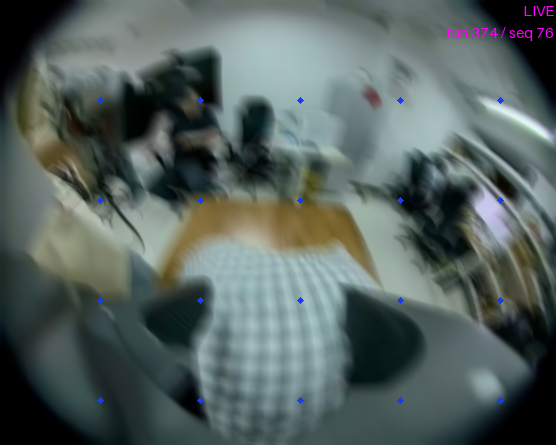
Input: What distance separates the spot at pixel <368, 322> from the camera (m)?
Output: 0.052 metres
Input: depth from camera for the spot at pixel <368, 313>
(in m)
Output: 0.054 metres
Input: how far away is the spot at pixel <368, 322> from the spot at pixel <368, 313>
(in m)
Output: 0.006 metres
